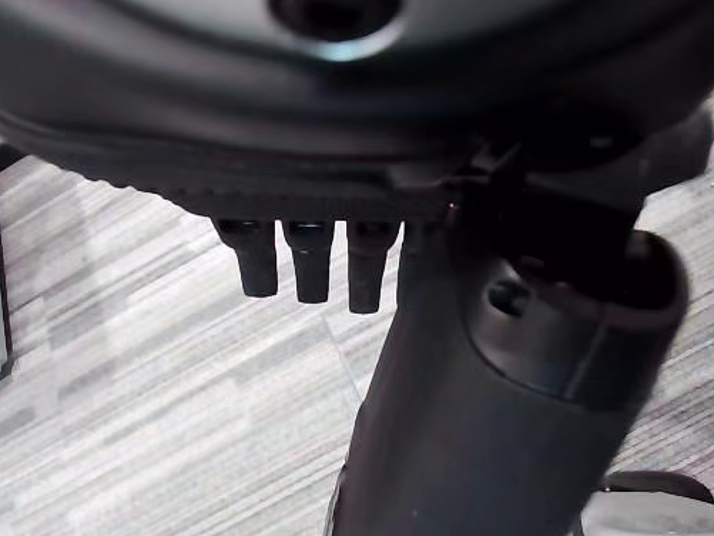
- Find the distance between pixel x=319, y=173 and the camera. I need it in cm. Answer in a sentence.
- I'd estimate 6.2 centimeters.
- What's the range from the camera to pixel x=317, y=349 (cm)? Tell me briefly.
- 71.0 centimeters, roughly.
- How much is the distance from pixel x=355, y=106 to pixel x=20, y=131 (cm)? Tell me briefly.
- Around 4.9 centimeters.
- How far is pixel x=247, y=186 to pixel x=319, y=173 (cm)? Tell me briefly.
- Straight line: 1.4 centimeters.
- Is pixel x=586, y=200 at less than 3 centimeters from the camera? Yes or no?
- no
- For pixel x=355, y=106 and pixel x=482, y=495, which is farther from the camera? Answer in a sentence.
- Pixel x=482, y=495, it's more distant.
- Has pixel x=20, y=131 got more than 16 centimeters of space between it and the camera? Yes or no?
- no
